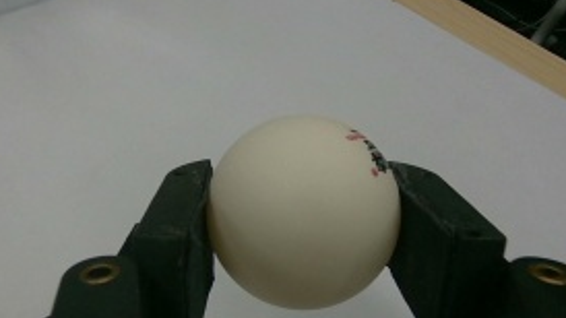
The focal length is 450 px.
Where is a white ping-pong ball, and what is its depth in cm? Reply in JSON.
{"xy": [302, 201], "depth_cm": 7.7}
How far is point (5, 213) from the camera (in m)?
0.204
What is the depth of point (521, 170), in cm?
26.2
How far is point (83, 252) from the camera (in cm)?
19.7
